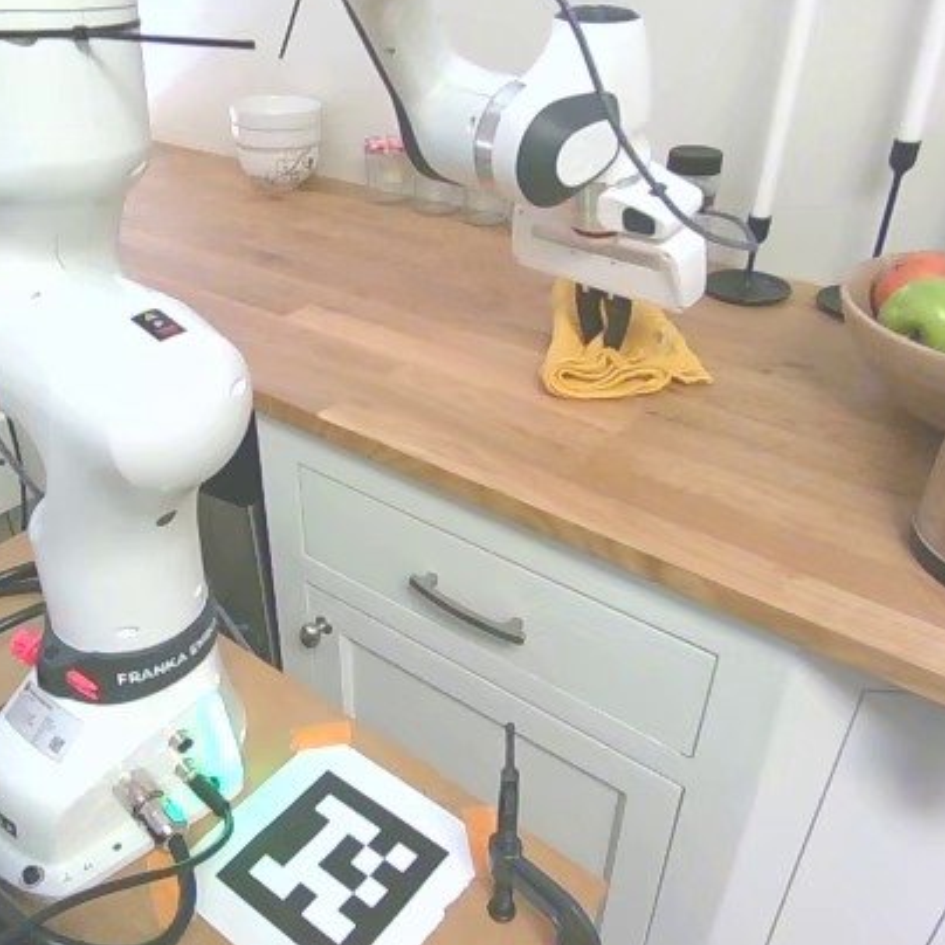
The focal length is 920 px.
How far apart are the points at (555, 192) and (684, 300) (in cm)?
17.8
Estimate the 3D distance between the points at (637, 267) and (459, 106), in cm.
22.4
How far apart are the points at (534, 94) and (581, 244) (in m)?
0.198
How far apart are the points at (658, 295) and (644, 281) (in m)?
0.018
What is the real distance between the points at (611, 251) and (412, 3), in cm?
28.9
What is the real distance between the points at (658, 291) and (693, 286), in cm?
3.2
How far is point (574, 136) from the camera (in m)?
0.702
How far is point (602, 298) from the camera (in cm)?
89.9
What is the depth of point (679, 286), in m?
0.812
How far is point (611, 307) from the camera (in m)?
0.897
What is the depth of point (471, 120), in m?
0.733
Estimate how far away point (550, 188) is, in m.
0.719
